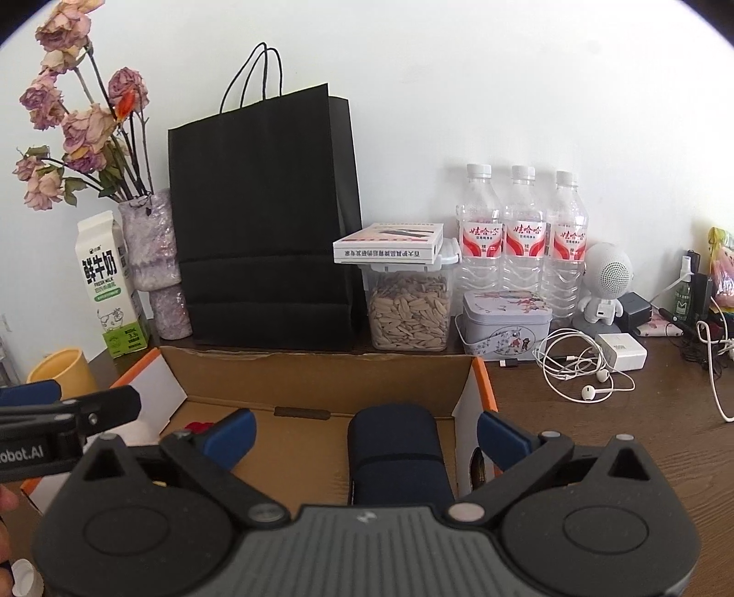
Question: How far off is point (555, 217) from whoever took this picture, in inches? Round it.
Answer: 15 in.

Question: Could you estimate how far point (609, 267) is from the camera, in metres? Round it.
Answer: 0.38 m.

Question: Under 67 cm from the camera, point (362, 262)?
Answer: Yes.

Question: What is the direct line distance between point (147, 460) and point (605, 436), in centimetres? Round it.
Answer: 35 cm.

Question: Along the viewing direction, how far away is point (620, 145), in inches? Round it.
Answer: 14 in.

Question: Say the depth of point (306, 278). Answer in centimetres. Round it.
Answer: 41 cm.

